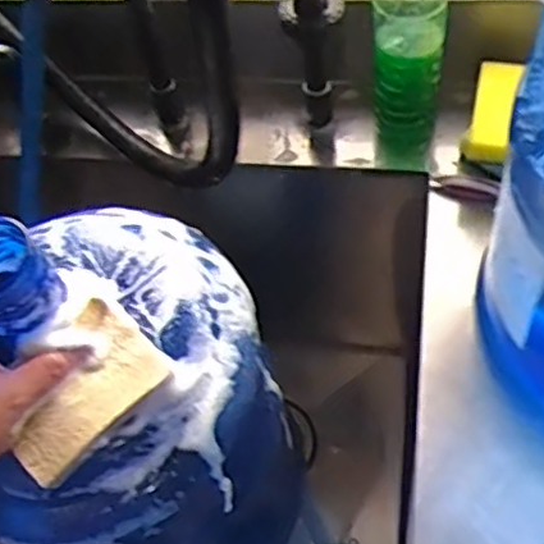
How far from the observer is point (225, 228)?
2.620 ft

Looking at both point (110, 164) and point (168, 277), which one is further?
point (110, 164)

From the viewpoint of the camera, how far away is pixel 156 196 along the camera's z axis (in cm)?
71.0

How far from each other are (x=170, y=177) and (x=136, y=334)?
208mm

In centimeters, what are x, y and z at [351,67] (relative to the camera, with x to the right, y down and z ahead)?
(7.9, -20.5, 75.3)

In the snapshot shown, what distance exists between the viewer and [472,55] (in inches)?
28.07

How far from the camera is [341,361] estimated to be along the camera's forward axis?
982 millimetres

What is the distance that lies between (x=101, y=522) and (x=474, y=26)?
0.526 m

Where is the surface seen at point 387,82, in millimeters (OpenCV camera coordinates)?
(100, -164, 652)

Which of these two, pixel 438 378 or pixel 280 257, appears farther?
pixel 280 257

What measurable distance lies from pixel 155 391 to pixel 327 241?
48.8 cm

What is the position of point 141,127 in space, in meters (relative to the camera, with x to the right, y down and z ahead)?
(-0.137, -0.152, 0.803)

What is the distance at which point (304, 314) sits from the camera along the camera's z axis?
966mm

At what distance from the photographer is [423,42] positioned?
625mm

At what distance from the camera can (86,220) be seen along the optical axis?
0.567 m

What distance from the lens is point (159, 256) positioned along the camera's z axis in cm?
53.7

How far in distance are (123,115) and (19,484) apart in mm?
444

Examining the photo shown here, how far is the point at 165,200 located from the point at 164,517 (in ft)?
1.001

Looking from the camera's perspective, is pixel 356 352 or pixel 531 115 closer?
pixel 531 115

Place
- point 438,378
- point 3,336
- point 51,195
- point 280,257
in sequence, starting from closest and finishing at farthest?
1. point 3,336
2. point 438,378
3. point 51,195
4. point 280,257

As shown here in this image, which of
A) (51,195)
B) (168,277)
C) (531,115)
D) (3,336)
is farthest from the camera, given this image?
(51,195)

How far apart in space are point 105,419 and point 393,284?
0.562 metres

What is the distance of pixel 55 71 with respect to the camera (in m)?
0.720
